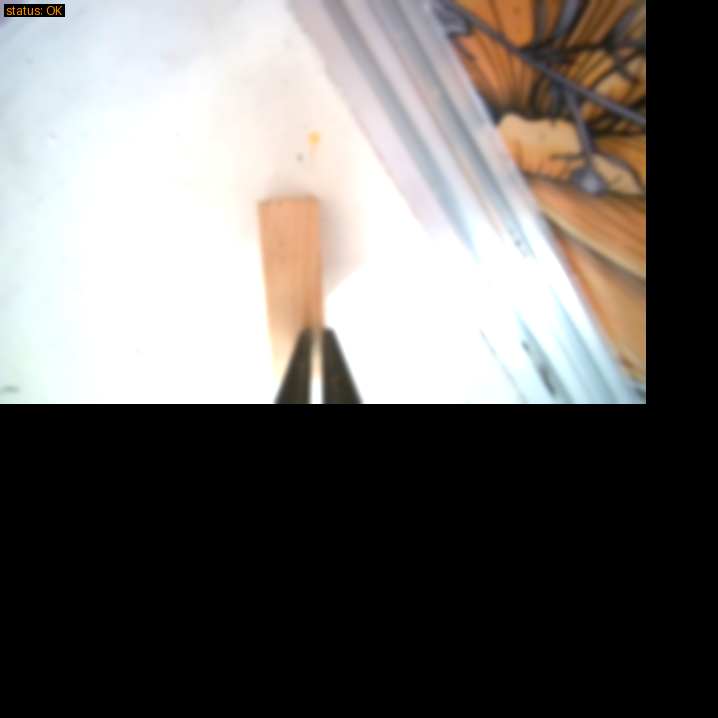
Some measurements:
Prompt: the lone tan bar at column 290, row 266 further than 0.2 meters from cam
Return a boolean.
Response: False

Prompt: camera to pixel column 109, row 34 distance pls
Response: Estimated at 0.101 meters.

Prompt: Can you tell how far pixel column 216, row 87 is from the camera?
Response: Its depth is about 0.103 meters.

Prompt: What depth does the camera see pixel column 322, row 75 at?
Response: Somewhere near 0.102 meters.

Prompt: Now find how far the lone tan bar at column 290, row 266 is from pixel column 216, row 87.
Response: Estimated: 0.083 meters.

